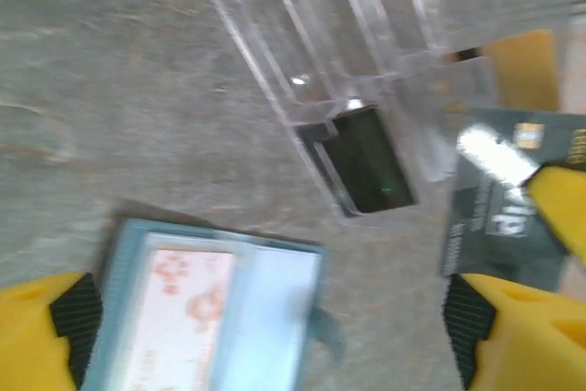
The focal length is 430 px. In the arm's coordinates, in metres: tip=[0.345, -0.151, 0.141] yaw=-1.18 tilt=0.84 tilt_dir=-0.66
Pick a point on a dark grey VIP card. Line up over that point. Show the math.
Dark grey VIP card: at (498, 235)
Going straight down, the gripper lands at: (71, 203)
Gap right in the picture ≈ 0.144 m
Gap up in the picture ≈ -0.019 m
Picture right, in the arm's axes = (cos(yaw), sin(yaw)) = (cos(-1.18), sin(-1.18)) = (0.381, -0.925)
Picture up, in the arm's axes = (-sin(yaw), cos(yaw)) = (0.925, 0.381)
Move = gap right × picture right + gap up × picture up = 0.144 × (0.381, -0.925) + (-0.019) × (0.925, 0.381) = (0.037, -0.140) m
Goal = tip + move = (0.345, -0.151) + (0.037, -0.140) = (0.382, -0.291) m
Distance to move = √(0.037² + (-0.140)²) = 0.145 m
Already lined up (within 0.02 m)? 0.145 ≥ 0.02, so no
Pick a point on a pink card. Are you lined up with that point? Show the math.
Pink card: at (171, 346)
Going straight down, the gripper lands at: (71, 203)
Gap right in the picture ≈ 0.039 m
Gap up in the picture ≈ -0.077 m
Picture right, in the arm's axes = (cos(yaw), sin(yaw)) = (cos(-1.18), sin(-1.18)) = (0.381, -0.925)
Picture up, in the arm's axes = (-sin(yaw), cos(yaw)) = (0.925, 0.381)
Move = gap right × picture right + gap up × picture up = 0.039 × (0.381, -0.925) + (-0.077) × (0.925, 0.381) = (-0.056, -0.065) m
Goal = tip + move = (0.345, -0.151) + (-0.056, -0.065) = (0.289, -0.216) m
Distance to move = √((-0.056)² + (-0.065)²) = 0.086 m
Lined up (within 0.02 m)? 0.086 ≥ 0.02, so no
